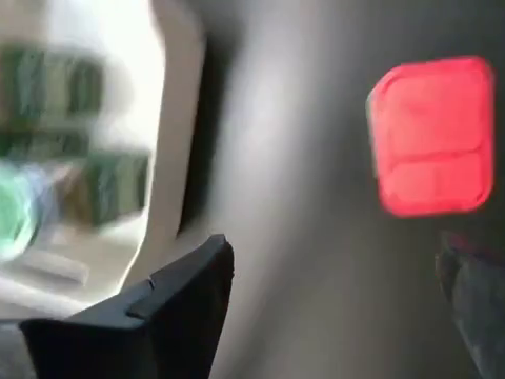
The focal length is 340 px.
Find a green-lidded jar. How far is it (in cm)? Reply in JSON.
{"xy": [11, 210], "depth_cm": 15.2}
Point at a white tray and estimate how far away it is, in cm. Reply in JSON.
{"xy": [142, 94], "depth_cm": 24.2}
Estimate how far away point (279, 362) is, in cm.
28.6
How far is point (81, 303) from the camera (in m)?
0.198
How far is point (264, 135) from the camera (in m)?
0.240
